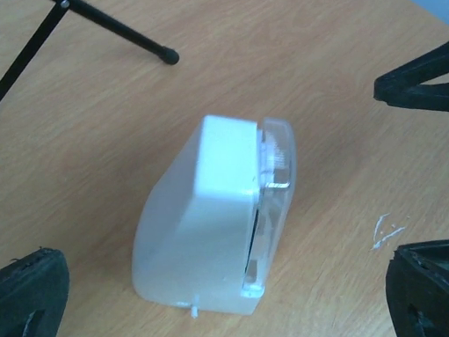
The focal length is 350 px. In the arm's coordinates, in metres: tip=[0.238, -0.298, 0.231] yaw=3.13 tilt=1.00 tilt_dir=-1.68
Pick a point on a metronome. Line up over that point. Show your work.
Metronome: at (219, 212)
Where the gripper would land: (187, 325)
Offset right in the picture ≈ 0.002 m
Offset up in the picture ≈ 0.032 m
Picture right, in the arm's axes = (cos(yaw), sin(yaw)) = (cos(3.13), sin(3.13)) = (-1.000, 0.012)
Picture up, in the arm's axes = (-sin(yaw), cos(yaw)) = (-0.012, -1.000)
Move = offset right × picture right + offset up × picture up = 0.002 × (-1.000, 0.012) + 0.032 × (-0.012, -1.000) = (-0.002, -0.032) m
Goal = tip + move = (0.238, -0.298) + (-0.002, -0.032) = (0.236, -0.330) m
Distance to move = √((-0.002)² + (-0.032)²) = 0.032 m
Already lined up (within 0.02 m)? 0.032 ≥ 0.02, so no
